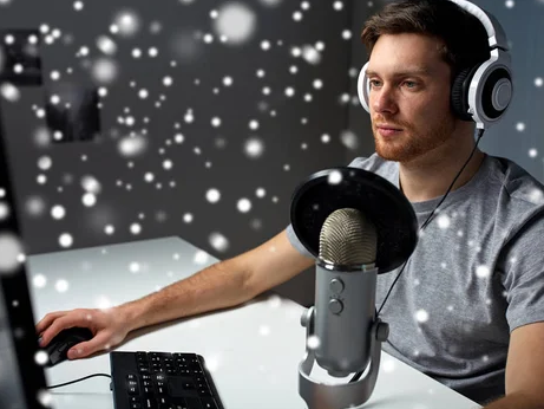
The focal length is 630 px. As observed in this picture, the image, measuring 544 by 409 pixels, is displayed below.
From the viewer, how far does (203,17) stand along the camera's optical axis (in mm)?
2243

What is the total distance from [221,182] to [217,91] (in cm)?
34

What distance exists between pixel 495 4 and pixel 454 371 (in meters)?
1.38

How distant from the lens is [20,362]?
1.56ft

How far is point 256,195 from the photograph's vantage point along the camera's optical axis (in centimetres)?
251

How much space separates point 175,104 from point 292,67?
508 millimetres

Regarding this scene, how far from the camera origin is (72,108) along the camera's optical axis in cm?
207

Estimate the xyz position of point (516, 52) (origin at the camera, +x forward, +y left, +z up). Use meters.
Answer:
(2.03, -0.78, 0.48)

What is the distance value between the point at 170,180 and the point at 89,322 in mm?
1212

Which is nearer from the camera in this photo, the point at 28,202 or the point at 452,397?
the point at 452,397

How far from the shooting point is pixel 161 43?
2.19 m

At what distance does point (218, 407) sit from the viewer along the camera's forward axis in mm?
906

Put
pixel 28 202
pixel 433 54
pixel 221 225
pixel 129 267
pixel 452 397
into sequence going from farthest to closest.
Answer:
pixel 221 225 > pixel 28 202 > pixel 129 267 > pixel 433 54 > pixel 452 397

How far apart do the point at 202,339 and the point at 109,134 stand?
1194 mm

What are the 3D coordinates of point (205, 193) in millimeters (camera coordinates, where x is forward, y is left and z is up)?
(2393, 251, 43)

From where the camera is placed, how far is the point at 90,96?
6.83 ft

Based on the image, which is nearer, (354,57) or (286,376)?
(286,376)

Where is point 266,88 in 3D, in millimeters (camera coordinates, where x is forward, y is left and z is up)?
(2441, 23, 450)

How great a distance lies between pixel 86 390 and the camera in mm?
962

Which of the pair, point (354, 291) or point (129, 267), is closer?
point (354, 291)

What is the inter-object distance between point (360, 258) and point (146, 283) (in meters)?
0.82

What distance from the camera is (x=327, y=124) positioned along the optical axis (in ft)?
8.58

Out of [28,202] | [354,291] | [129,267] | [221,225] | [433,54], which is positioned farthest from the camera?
[221,225]
